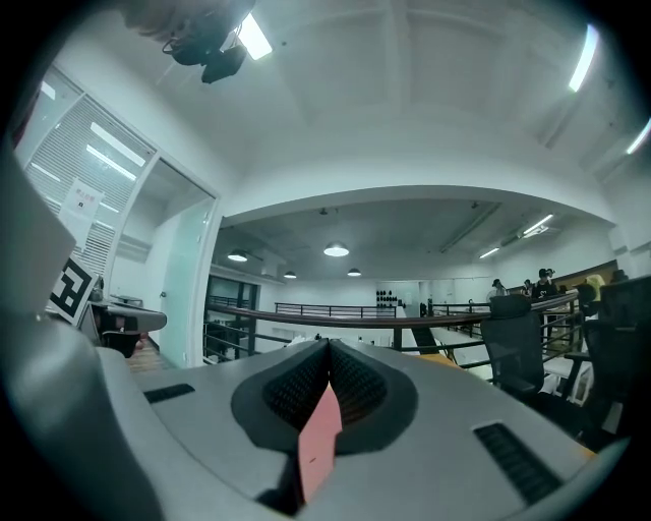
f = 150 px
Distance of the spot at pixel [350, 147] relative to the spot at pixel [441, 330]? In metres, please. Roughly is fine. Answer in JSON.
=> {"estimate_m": 5.75}
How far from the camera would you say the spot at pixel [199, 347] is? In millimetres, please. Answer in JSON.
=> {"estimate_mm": 1325}
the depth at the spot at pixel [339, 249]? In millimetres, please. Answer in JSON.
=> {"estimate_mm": 3041}
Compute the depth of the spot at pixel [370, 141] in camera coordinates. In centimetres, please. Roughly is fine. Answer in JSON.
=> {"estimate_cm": 154}
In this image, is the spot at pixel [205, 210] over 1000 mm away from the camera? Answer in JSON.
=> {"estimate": true}
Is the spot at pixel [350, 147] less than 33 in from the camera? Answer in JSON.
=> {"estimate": false}
